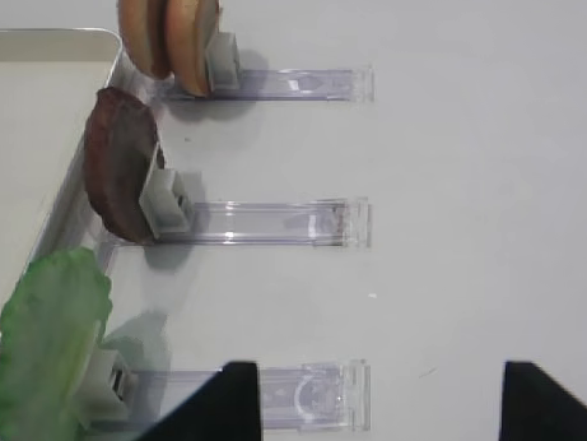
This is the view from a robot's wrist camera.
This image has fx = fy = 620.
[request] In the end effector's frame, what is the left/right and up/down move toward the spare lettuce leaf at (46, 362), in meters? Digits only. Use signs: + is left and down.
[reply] 0.135, 0.059
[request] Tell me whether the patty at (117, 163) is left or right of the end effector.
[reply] left
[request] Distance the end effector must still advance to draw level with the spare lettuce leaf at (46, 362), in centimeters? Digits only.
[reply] 12.0
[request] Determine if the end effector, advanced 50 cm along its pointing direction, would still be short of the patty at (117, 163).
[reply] no
